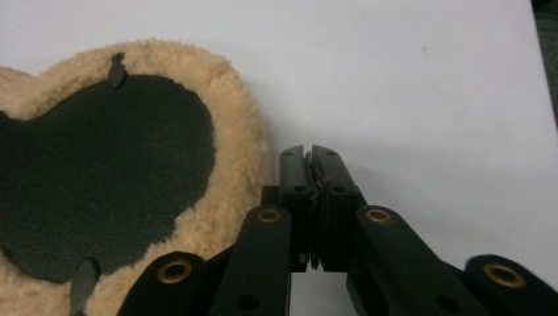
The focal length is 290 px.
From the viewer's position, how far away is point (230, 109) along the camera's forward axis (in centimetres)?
10.9

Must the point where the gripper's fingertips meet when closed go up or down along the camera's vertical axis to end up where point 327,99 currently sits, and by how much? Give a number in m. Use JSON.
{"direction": "up", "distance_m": 0.038}

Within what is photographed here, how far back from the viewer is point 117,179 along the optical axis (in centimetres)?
12.0

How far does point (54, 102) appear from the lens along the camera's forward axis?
142mm

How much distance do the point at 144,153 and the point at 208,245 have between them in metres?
0.061

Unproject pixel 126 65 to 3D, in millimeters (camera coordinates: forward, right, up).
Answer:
(145, -77, 47)

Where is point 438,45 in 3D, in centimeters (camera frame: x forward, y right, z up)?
(16.4, 9.3, 6.5)

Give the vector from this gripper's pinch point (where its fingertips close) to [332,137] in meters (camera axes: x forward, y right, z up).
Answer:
(0.030, 0.018, 0.017)

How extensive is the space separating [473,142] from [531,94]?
0.045m

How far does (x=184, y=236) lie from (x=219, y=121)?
4.5cm

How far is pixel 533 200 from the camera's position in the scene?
0.121 metres

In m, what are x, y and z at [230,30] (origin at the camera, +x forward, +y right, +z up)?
(0.185, -0.031, 0.082)

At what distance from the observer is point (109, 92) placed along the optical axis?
14.1 centimetres

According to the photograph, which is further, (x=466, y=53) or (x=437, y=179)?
(x=466, y=53)

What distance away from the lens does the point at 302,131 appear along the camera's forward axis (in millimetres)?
146

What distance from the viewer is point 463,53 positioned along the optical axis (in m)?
0.161

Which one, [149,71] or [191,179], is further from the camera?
[149,71]

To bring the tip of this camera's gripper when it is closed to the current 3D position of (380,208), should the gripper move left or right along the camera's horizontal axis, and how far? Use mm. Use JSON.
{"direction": "right", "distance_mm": 18}

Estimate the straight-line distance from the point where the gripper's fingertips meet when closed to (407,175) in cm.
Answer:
5.3

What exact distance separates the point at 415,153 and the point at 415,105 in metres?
0.028

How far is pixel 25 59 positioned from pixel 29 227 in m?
0.138

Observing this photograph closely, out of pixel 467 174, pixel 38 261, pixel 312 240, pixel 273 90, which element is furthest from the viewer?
pixel 273 90

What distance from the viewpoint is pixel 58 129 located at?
13.4 cm

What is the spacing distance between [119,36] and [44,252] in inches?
5.73

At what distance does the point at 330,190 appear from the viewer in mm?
76

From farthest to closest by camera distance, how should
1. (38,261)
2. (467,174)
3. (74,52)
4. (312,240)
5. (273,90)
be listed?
(74,52) → (273,90) → (467,174) → (38,261) → (312,240)

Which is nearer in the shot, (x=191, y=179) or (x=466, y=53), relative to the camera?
(x=191, y=179)
